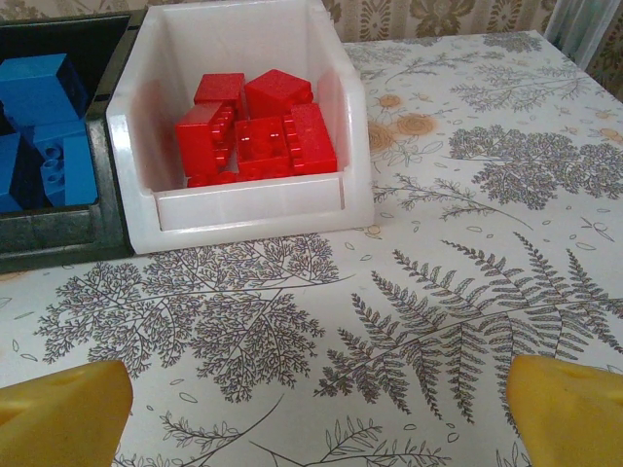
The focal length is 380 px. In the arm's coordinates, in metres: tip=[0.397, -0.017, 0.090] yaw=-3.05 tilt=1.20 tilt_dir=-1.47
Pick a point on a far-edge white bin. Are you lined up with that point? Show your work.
Far-edge white bin: pixel (187, 41)
Spot straight below the gripper: (326, 456)
Error right in the picture ≈ -0.089 m
Error up in the picture ≈ 0.250 m
Picture right, in the arm's axes = (cos(yaw), sin(yaw)) = (cos(-3.05), sin(-3.05)) = (-0.996, -0.091)
Picture up, in the arm's axes = (-sin(yaw), cos(yaw)) = (0.091, -0.996)
Move = error right · picture right + error up · picture up = -0.089 · (-0.996, -0.091) + 0.250 · (0.091, -0.996) = (0.111, -0.241) m
Target = tip + move = (0.397, -0.017) + (0.111, -0.241) = (0.508, -0.258) m
Distance to move = √(0.111² + (-0.241)²) = 0.265 m
Lined up (within 0.02 m)? 0.265 ≥ 0.02, so no
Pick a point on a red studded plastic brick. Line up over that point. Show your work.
Red studded plastic brick: pixel (217, 87)
Spot straight below the gripper: (326, 456)
Error right in the picture ≈ -0.067 m
Error up in the picture ≈ 0.220 m
Picture right, in the arm's axes = (cos(yaw), sin(yaw)) = (cos(-3.05), sin(-3.05)) = (-0.996, -0.091)
Picture up, in the arm's axes = (-sin(yaw), cos(yaw)) = (0.091, -0.996)
Move = error right · picture right + error up · picture up = -0.067 · (-0.996, -0.091) + 0.220 · (0.091, -0.996) = (0.087, -0.213) m
Target = tip + move = (0.397, -0.017) + (0.087, -0.213) = (0.484, -0.230) m
Distance to move = √(0.087² + (-0.213)²) = 0.230 m
Lined up already (within 0.02 m)? 0.230 ≥ 0.02, so no
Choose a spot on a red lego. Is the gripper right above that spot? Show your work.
Red lego: pixel (274, 91)
Spot straight below the gripper: (326, 456)
Error right in the picture ≈ -0.027 m
Error up in the picture ≈ 0.216 m
Picture right, in the arm's axes = (cos(yaw), sin(yaw)) = (cos(-3.05), sin(-3.05)) = (-0.996, -0.091)
Picture up, in the arm's axes = (-sin(yaw), cos(yaw)) = (0.091, -0.996)
Move = error right · picture right + error up · picture up = -0.027 · (-0.996, -0.091) + 0.216 · (0.091, -0.996) = (0.047, -0.213) m
Target = tip + move = (0.397, -0.017) + (0.047, -0.213) = (0.444, -0.230) m
Distance to move = √(0.047² + (-0.213)²) = 0.218 m
Lined up (within 0.02 m)? 0.218 ≥ 0.02, so no
